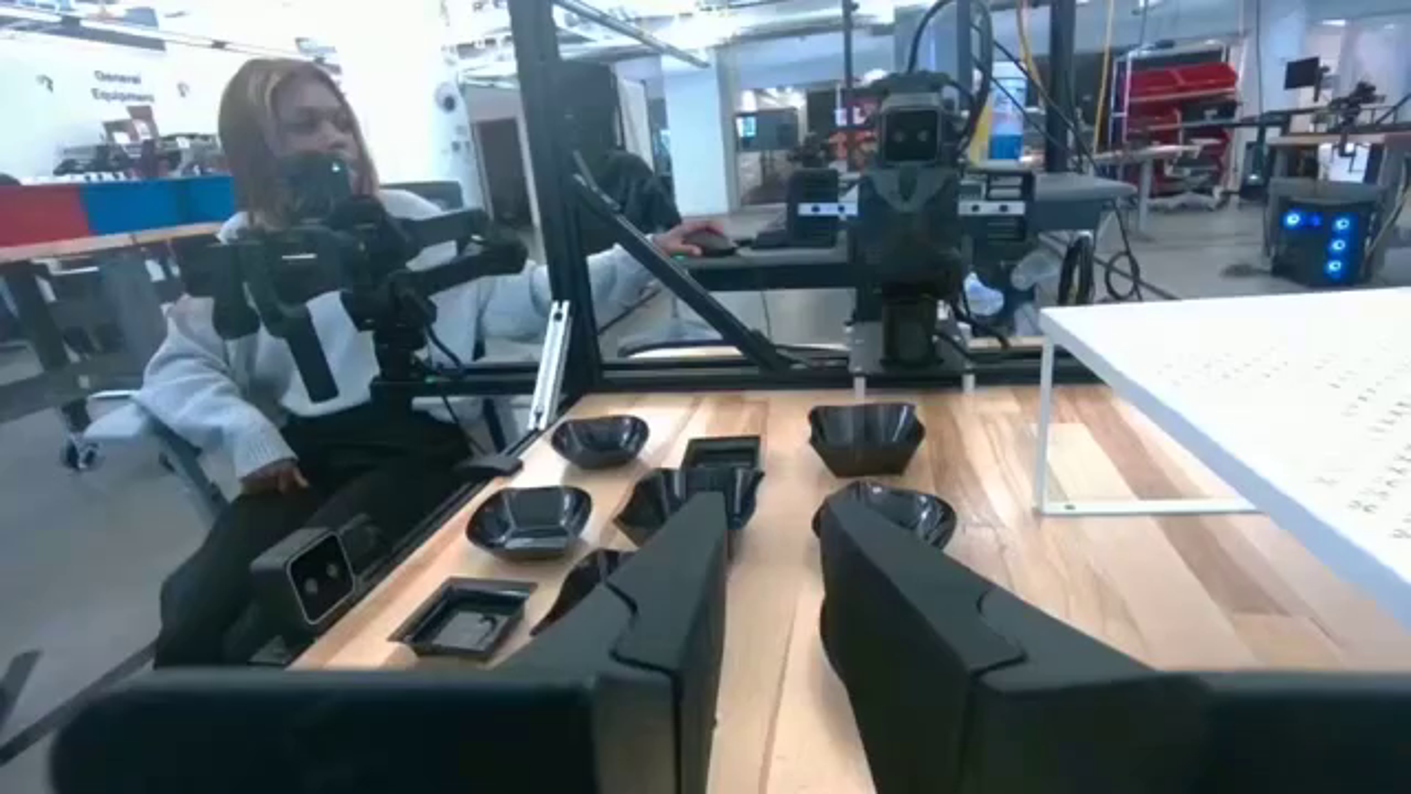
Q1. How long would a straight line from the small black dish at (525, 521) to the black plate at (600, 442) be, in centimetres?
A1. I get 13.7 centimeters.

Q2. Would you say the small black dish at (525, 521) is wider than 20 centimeters? Yes or no?
A2. No.

Q3. In terms of distance to the camera, which is greater: the small black dish at (525, 521) or the black plate at (600, 442)?
A3. The black plate is more distant.

